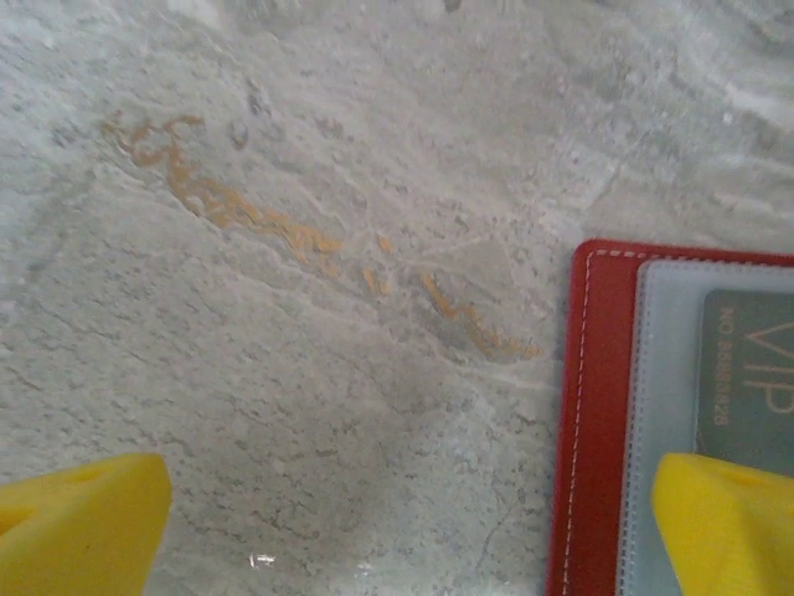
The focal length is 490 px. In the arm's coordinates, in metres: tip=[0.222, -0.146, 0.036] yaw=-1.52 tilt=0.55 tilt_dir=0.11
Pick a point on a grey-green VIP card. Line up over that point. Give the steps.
Grey-green VIP card: at (751, 373)
Spot straight below the gripper: (413, 455)
Offset right in the image ≈ 0.078 m
Offset up in the image ≈ 0.019 m
Image right, in the arm's axes = (cos(yaw), sin(yaw)) = (cos(-1.52), sin(-1.52)) = (0.051, -0.999)
Image up, in the arm's axes = (-sin(yaw), cos(yaw)) = (0.999, 0.051)
Move = offset right · image right + offset up · image up = 0.078 · (0.051, -0.999) + 0.019 · (0.999, 0.051) = (0.023, -0.077) m
Goal = tip + move = (0.222, -0.146) + (0.023, -0.077) = (0.245, -0.223) m
Distance to move = √(0.023² + (-0.077)²) = 0.080 m
Lined up already (within 0.02 m)? 0.080 ≥ 0.02, so no
